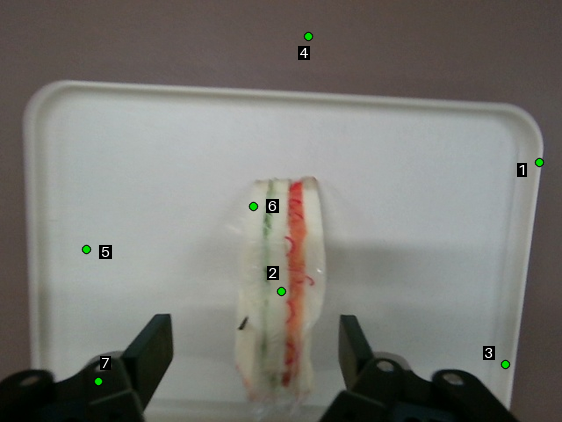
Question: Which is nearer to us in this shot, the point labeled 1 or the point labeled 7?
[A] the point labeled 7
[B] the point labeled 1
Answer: A

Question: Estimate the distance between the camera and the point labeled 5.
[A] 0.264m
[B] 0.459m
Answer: A

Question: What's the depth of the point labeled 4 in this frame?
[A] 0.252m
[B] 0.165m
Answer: A

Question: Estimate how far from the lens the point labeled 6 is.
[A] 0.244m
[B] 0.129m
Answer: A

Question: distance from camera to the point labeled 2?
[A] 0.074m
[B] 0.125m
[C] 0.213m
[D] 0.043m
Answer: C

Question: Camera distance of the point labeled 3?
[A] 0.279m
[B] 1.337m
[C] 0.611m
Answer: A

